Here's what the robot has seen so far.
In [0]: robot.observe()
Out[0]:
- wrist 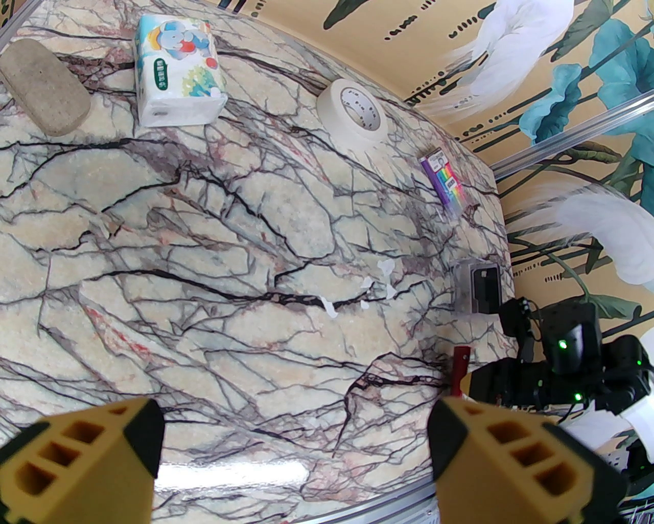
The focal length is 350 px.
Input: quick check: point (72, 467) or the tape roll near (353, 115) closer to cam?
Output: point (72, 467)
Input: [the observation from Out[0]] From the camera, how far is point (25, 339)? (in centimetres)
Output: 21.0 centimeters
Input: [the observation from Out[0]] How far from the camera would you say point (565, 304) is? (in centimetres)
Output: 27.7 centimeters
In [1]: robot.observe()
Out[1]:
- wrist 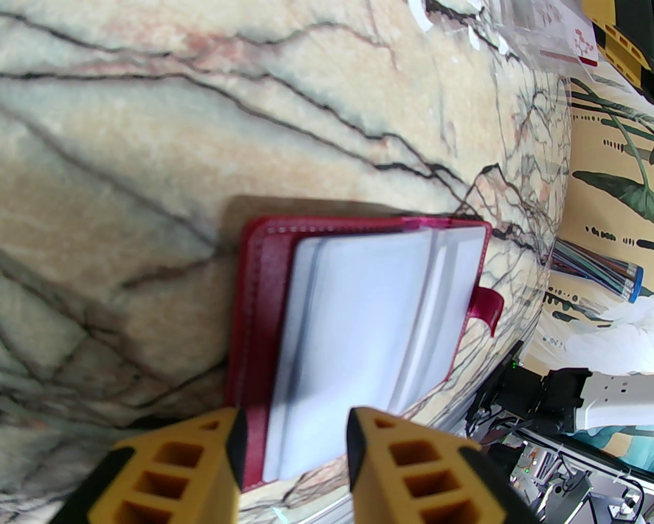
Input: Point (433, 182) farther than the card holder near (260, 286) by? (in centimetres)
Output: 4.8 centimeters
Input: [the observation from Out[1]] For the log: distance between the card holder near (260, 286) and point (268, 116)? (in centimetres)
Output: 4.0 centimeters
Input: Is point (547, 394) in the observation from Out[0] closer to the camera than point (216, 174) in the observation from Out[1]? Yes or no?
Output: no
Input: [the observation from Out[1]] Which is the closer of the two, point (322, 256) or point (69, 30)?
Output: point (69, 30)
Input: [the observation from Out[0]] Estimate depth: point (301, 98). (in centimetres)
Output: 46.3 centimeters
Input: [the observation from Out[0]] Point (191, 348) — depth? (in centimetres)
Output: 29.7 centimeters
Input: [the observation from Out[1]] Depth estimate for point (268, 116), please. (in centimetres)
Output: 7.5 centimeters
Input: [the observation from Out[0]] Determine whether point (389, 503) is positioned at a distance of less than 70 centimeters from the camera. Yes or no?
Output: yes
